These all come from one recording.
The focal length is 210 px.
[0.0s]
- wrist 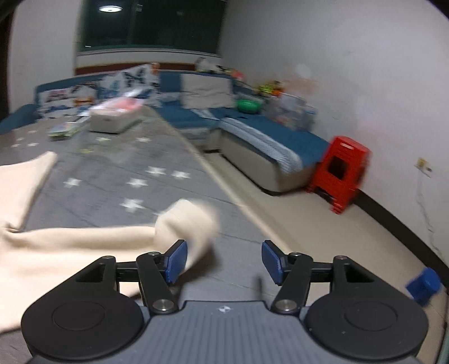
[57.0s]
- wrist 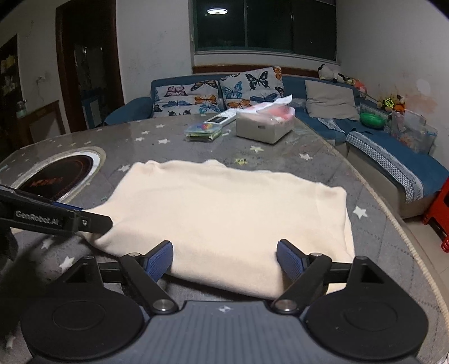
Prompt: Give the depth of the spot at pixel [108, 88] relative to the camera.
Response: ~306 centimetres

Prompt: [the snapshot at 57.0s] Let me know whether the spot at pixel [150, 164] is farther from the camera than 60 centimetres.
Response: No

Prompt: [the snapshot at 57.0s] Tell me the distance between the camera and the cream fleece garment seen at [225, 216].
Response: ~20 centimetres

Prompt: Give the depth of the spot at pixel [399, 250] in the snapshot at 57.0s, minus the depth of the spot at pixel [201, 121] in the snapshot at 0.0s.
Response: -151 centimetres

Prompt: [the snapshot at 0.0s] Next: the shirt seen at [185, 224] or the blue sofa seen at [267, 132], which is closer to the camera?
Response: The shirt

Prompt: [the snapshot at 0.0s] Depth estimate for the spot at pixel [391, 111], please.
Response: ~115 centimetres

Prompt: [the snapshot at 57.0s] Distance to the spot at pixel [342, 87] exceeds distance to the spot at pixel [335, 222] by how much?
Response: ~160 centimetres

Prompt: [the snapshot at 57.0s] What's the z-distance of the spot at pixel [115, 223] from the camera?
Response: ~19 centimetres

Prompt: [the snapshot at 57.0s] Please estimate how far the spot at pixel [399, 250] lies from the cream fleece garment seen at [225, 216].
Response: ~20 centimetres

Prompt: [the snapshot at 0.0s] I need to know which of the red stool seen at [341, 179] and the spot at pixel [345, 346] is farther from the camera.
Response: The red stool seen at [341, 179]

